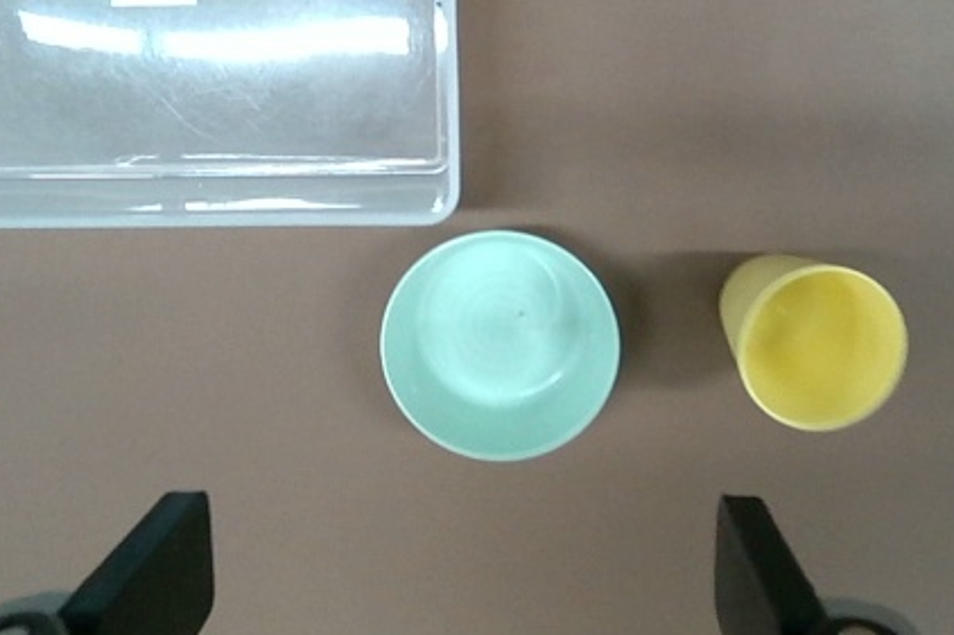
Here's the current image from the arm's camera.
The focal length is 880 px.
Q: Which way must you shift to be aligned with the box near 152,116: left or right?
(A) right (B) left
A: (B)
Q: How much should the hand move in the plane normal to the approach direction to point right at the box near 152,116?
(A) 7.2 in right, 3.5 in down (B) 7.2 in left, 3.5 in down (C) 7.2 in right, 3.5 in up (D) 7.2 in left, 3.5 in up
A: (D)
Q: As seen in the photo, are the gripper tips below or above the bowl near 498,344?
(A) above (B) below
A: (B)
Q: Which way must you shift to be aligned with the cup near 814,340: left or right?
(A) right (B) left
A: (A)
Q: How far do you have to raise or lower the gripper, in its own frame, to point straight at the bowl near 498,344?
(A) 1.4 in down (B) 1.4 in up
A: (A)
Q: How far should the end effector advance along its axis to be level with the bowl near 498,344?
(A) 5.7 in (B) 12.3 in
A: (B)
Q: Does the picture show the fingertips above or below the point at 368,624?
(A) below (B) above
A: (B)
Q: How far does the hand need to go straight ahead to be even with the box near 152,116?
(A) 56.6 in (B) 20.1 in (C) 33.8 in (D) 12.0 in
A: (D)
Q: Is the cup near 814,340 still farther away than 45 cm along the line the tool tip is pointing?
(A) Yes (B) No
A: (B)
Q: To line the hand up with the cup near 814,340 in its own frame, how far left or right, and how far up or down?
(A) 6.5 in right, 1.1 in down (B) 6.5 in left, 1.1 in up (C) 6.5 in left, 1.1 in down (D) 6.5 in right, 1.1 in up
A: (A)
